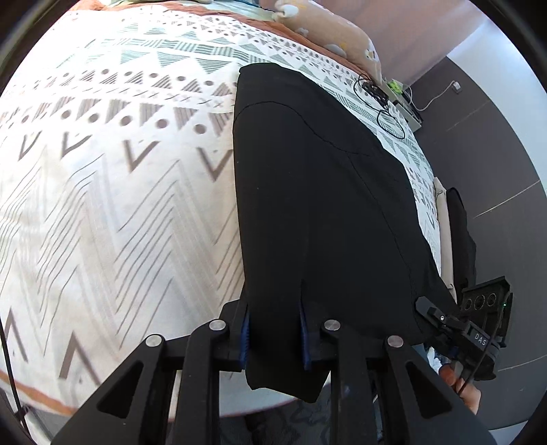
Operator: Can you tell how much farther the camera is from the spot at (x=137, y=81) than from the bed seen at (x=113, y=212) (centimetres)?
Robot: 5.6 centimeters
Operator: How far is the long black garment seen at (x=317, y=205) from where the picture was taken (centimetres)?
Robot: 22.0 centimeters
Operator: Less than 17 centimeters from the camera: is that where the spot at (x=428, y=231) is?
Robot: no
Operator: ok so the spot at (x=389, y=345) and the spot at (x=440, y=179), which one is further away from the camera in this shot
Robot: the spot at (x=440, y=179)
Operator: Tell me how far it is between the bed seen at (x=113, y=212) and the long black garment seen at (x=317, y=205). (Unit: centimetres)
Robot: 19.9 centimeters
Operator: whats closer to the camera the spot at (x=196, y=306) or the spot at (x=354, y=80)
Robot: the spot at (x=196, y=306)
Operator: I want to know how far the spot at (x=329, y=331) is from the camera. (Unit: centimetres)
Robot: 7.3 centimeters
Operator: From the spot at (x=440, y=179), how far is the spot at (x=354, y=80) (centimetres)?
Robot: 111.5 centimeters
